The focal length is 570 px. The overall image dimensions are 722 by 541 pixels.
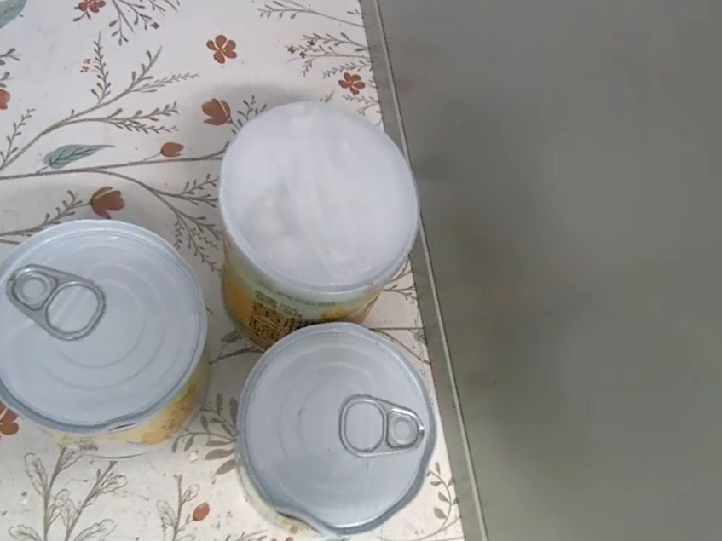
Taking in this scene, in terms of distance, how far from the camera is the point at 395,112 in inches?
13.08

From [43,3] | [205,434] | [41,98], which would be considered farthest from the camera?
[43,3]

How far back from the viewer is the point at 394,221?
219 mm

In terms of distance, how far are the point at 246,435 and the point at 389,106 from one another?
20.5cm

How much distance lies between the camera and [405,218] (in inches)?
8.68

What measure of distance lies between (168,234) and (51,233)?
0.076 m

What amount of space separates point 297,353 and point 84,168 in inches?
6.08

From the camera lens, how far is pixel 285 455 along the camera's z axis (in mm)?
202

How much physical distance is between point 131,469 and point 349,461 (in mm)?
103

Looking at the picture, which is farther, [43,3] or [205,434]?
[43,3]

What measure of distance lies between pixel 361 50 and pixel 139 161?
148 mm

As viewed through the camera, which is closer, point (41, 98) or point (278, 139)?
point (278, 139)

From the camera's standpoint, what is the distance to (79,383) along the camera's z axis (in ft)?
0.647

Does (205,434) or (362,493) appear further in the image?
(205,434)

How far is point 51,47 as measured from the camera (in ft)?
1.035

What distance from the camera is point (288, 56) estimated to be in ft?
1.141

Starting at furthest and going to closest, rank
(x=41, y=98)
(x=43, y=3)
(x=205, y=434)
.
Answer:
(x=43, y=3), (x=41, y=98), (x=205, y=434)

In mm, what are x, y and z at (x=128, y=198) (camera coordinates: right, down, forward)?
(-114, -32, 292)

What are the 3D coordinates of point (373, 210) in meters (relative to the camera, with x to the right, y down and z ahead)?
(0.005, -0.020, 0.218)

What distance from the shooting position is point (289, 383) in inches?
8.37

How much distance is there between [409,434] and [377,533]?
0.068 metres

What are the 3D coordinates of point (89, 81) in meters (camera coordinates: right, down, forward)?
(-0.139, -0.089, 0.312)

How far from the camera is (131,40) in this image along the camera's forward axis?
0.328 meters
